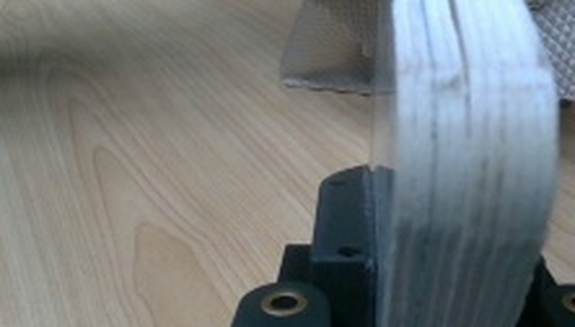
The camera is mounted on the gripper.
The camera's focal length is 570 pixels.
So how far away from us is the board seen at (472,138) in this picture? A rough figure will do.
The camera is 5 centimetres from the board seen at (472,138).

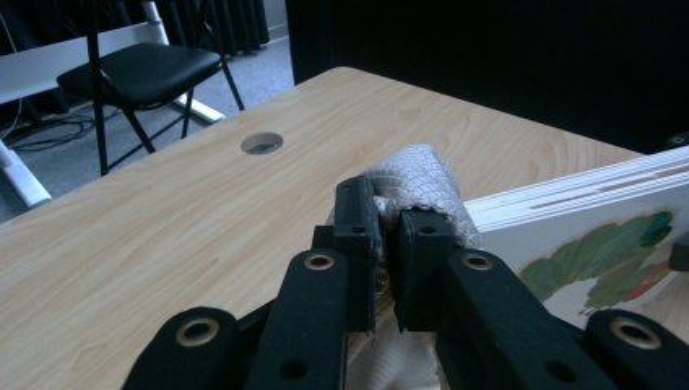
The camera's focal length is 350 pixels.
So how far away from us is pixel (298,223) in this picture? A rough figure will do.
The camera is 32 centimetres from pixel (298,223).

